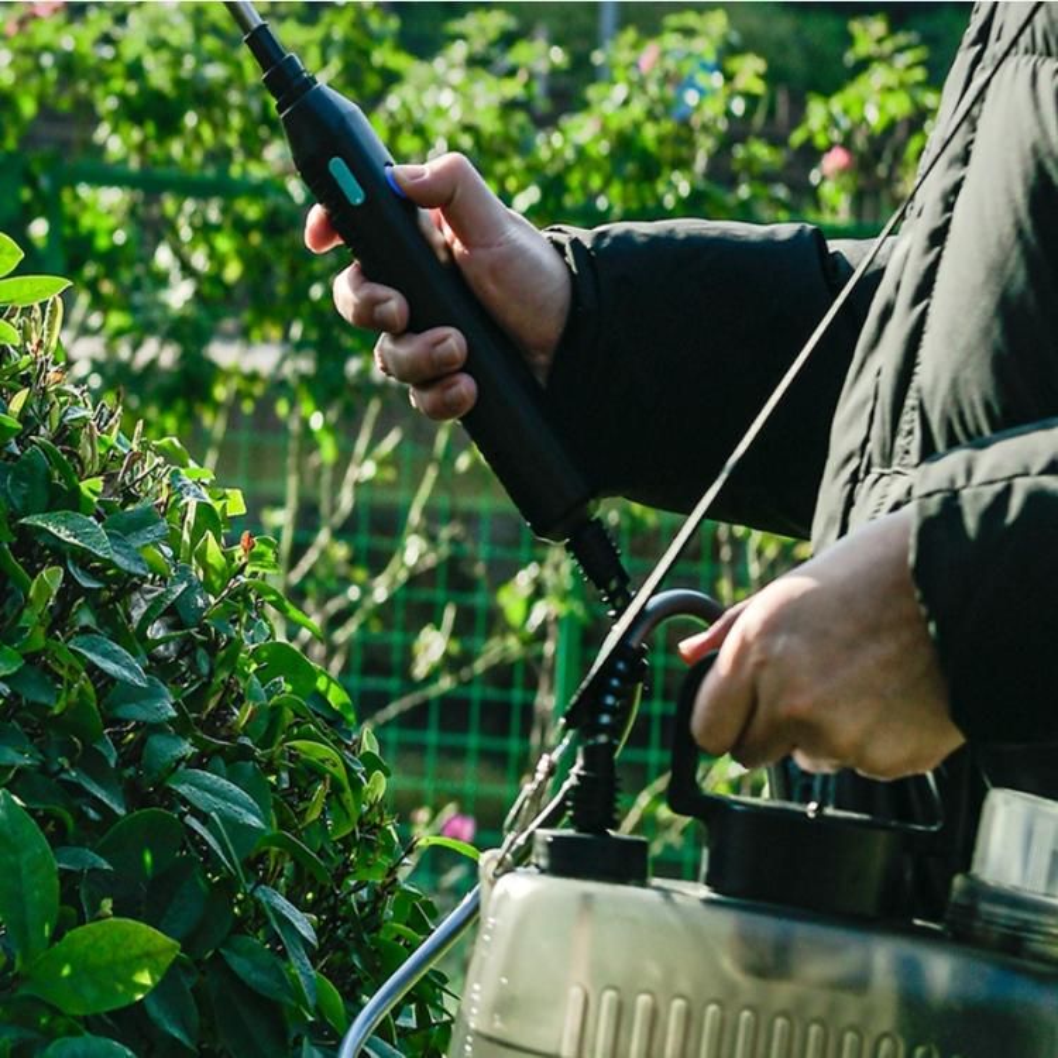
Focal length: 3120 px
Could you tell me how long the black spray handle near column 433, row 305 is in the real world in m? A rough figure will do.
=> 0.3 m.
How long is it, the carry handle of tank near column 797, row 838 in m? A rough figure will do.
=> 0.1 m.
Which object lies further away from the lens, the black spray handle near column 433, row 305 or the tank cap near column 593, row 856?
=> The black spray handle.
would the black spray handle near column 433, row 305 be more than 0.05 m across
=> No.
